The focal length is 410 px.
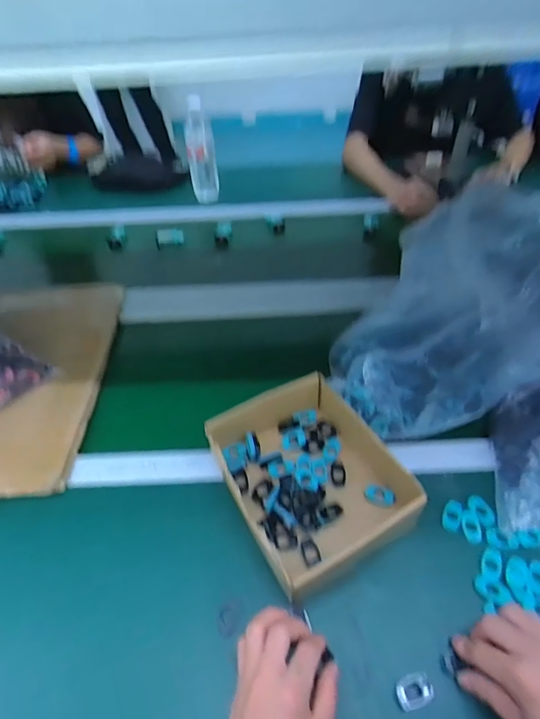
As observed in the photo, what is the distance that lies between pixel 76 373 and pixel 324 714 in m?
0.543

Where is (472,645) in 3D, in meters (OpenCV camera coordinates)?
(0.180, 0.254, 0.365)

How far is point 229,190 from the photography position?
2.394 m

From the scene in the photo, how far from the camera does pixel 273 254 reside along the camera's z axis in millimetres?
1023

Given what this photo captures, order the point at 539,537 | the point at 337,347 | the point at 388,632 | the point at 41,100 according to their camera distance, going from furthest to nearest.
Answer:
the point at 41,100
the point at 337,347
the point at 539,537
the point at 388,632

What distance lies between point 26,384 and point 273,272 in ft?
2.014

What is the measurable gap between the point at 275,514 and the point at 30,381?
1.403 ft

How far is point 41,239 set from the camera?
3.547 feet

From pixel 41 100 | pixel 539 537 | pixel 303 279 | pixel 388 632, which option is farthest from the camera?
pixel 41 100

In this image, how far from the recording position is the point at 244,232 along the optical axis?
99.8 centimetres

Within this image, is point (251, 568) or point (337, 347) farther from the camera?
point (337, 347)

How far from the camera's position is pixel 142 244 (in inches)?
39.11

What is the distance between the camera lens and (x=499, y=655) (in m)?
0.340

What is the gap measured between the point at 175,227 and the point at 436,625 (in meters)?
0.892

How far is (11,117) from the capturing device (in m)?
1.165

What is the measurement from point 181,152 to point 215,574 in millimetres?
1004

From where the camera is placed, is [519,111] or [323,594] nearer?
[323,594]

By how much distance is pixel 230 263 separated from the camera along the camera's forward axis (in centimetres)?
102.5

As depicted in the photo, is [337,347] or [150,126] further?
[150,126]

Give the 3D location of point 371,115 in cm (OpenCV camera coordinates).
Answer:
(29.4, -70.9, 119.8)

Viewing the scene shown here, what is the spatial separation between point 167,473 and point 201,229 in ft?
2.043

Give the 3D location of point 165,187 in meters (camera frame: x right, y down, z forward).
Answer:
(-0.303, -0.498, 1.193)

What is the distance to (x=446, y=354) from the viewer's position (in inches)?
22.70
